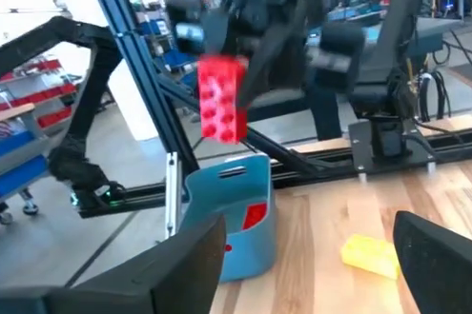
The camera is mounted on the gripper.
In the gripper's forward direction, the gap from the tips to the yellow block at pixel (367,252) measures 19.3 cm.
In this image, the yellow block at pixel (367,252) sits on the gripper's right.
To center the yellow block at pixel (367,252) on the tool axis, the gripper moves 8.4 cm to the right and 14.7 cm down.
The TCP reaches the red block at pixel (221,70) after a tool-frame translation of 5.7 cm to the left, 4.6 cm up and 15.1 cm forward.
